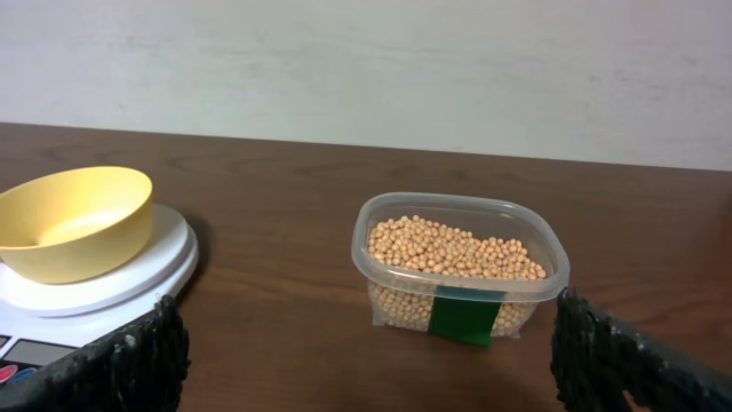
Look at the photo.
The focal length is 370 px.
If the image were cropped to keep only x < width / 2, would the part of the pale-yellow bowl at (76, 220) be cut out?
no
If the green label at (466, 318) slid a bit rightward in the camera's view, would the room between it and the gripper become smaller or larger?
larger
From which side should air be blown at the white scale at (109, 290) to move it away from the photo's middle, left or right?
right
